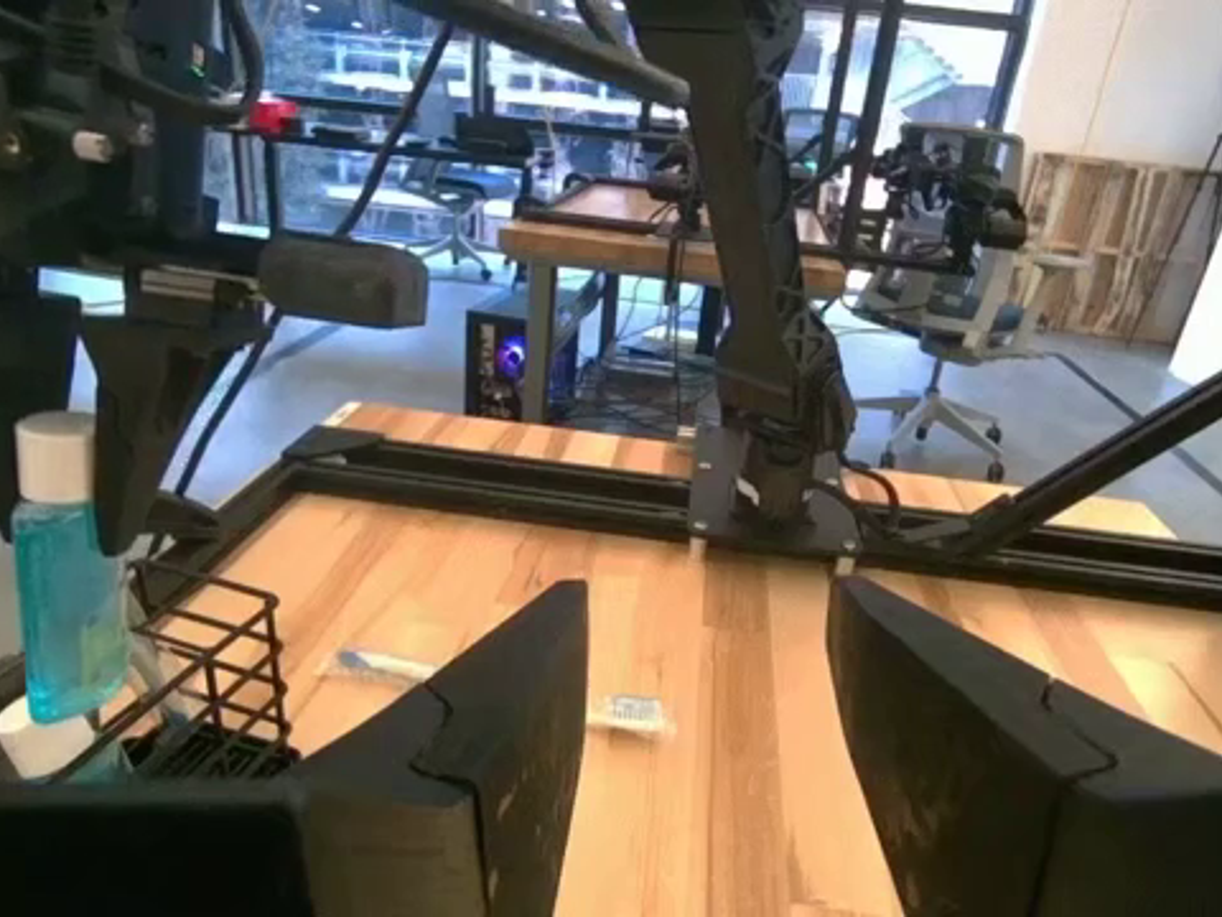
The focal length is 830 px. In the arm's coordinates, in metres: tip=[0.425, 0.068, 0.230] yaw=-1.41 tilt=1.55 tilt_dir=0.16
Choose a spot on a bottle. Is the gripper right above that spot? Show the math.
Bottle: pixel (64, 574)
Spot straight below the gripper: below the picture
Error right in the picture ≈ -0.168 m
Error up in the picture ≈ 0.107 m
Picture right, in the arm's axes = (cos(yaw), sin(yaw)) = (cos(-1.41), sin(-1.41)) = (0.160, -0.987)
Picture up, in the arm's axes = (-sin(yaw), cos(yaw)) = (0.987, 0.160)
Move = error right × picture right + error up × picture up = -0.168 × (0.160, -0.987) + 0.107 × (0.987, 0.160) = (0.079, 0.183) m
Target = tip + move = (0.425, 0.068) + (0.079, 0.183) = (0.504, 0.251) m
Distance to move = √(0.079² + 0.183²) = 0.199 m
Lined up (within 0.02 m)? 0.199 ≥ 0.02, so no
